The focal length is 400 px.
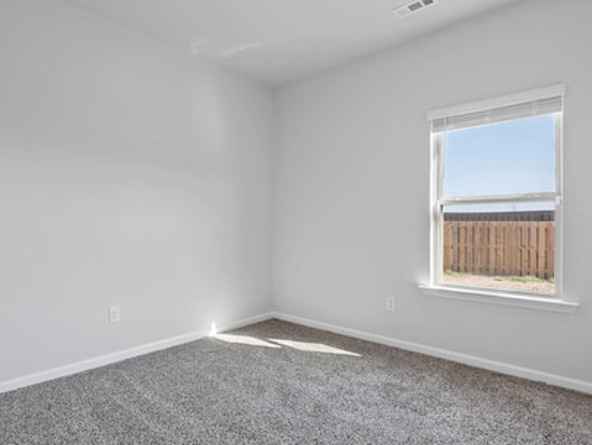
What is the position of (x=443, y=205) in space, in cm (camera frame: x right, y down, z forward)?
(122, -14, 342)

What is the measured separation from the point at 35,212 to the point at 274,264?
8.18 ft

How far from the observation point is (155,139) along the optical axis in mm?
3387

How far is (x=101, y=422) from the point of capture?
2.19 m

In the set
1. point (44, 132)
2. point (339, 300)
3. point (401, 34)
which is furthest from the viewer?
point (339, 300)

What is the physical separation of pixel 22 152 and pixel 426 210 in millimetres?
3060

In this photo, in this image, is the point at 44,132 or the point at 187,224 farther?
the point at 187,224

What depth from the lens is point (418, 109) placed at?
3463 mm

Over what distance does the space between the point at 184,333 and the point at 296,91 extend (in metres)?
2.73

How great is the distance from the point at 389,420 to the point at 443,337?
48.9 inches

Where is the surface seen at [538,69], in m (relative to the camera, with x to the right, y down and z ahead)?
(1.68, -1.06, 2.86)

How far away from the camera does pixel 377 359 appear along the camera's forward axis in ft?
10.7

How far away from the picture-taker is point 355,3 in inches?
114

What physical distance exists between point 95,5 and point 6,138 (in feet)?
3.90

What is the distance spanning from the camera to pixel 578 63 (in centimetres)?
271

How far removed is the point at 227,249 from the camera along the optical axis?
13.3 ft

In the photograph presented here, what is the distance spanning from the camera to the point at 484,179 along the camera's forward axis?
10.5 ft

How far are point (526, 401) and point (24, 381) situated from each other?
3214 millimetres

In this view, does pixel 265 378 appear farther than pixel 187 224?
No

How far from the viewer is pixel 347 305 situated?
396cm

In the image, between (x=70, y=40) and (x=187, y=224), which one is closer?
(x=70, y=40)

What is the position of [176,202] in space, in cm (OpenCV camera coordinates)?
(-109, -18, 357)

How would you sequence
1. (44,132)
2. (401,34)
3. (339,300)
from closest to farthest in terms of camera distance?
1. (44,132)
2. (401,34)
3. (339,300)
